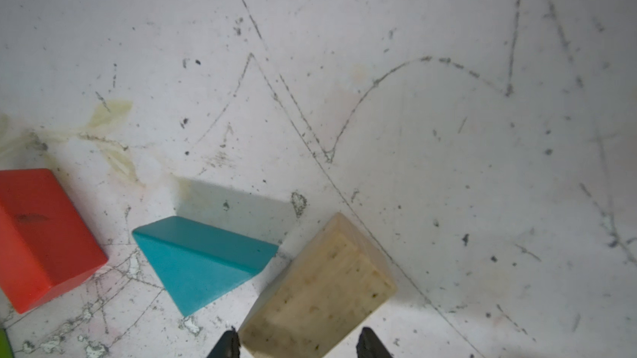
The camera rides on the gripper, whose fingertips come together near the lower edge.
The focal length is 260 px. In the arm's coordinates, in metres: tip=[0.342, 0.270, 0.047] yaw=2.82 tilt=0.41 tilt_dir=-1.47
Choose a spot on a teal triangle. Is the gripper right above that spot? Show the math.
Teal triangle: at (202, 264)
Going straight down, the gripper lands at: (297, 341)
Gap right in the picture ≈ -0.037 m
Gap up in the picture ≈ 0.027 m
Picture right, in the arm's axes = (cos(yaw), sin(yaw)) = (cos(2.82), sin(2.82)) = (-0.949, 0.316)
Picture up, in the arm's axes = (-sin(yaw), cos(yaw)) = (-0.316, -0.949)
Move = gap right × picture right + gap up × picture up = -0.037 × (-0.949, 0.316) + 0.027 × (-0.316, -0.949) = (0.027, -0.037) m
Target = tip + move = (0.342, 0.270) + (0.027, -0.037) = (0.369, 0.233) m
Length of the move = √(0.027² + (-0.037)²) = 0.046 m
Lined up (within 0.02 m)? 0.046 ≥ 0.02, so no
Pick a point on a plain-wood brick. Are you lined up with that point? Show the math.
Plain-wood brick: at (318, 297)
Going straight down, the gripper lands at: (297, 341)
Gap right in the picture ≈ 0.008 m
Gap up in the picture ≈ 0.017 m
Picture right, in the arm's axes = (cos(yaw), sin(yaw)) = (cos(2.82), sin(2.82)) = (-0.949, 0.316)
Picture up, in the arm's axes = (-sin(yaw), cos(yaw)) = (-0.316, -0.949)
Move = gap right × picture right + gap up × picture up = 0.008 × (-0.949, 0.316) + 0.017 × (-0.316, -0.949) = (-0.013, -0.014) m
Target = tip + move = (0.342, 0.270) + (-0.013, -0.014) = (0.329, 0.256) m
Length of the move = √((-0.013)² + (-0.014)²) = 0.019 m
Lined up (within 0.02 m)? 0.019 < 0.02, so yes
